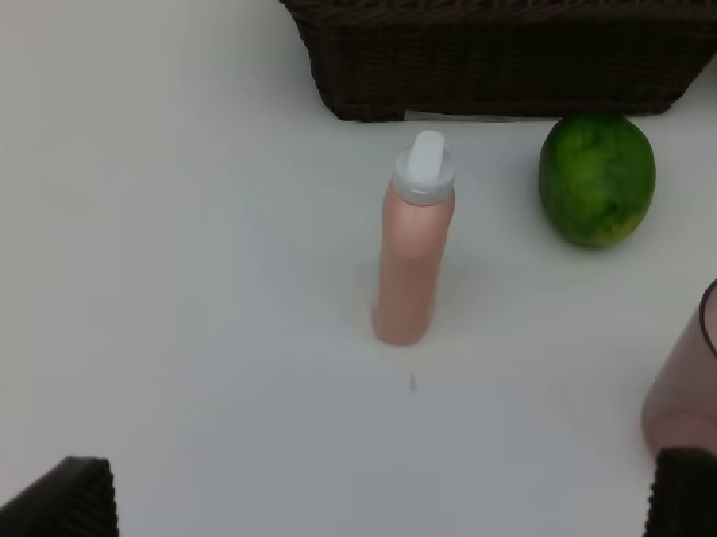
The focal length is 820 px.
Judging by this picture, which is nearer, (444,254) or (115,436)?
(115,436)

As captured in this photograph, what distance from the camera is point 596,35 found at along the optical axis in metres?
0.472

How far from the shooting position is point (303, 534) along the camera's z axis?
36.3 cm

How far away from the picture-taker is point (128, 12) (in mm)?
568

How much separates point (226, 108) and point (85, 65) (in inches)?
3.88

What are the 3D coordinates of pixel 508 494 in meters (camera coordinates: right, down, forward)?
(0.070, 0.105, 0.380)

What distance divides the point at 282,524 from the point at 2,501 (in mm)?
124

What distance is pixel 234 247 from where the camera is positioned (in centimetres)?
45.3

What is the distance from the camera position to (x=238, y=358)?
41.3 cm

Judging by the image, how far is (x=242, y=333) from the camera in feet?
1.383

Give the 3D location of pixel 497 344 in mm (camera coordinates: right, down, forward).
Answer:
(73, 40, 427)

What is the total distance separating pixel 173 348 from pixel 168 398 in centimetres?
2.8

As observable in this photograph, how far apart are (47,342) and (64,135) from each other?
0.479ft

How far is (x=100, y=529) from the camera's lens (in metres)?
0.114

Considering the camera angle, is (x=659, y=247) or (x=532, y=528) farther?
(x=659, y=247)

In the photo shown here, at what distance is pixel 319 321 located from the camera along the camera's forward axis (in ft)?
1.405

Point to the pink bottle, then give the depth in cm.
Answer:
(409,261), 36.7 cm

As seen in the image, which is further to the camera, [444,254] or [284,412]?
[444,254]
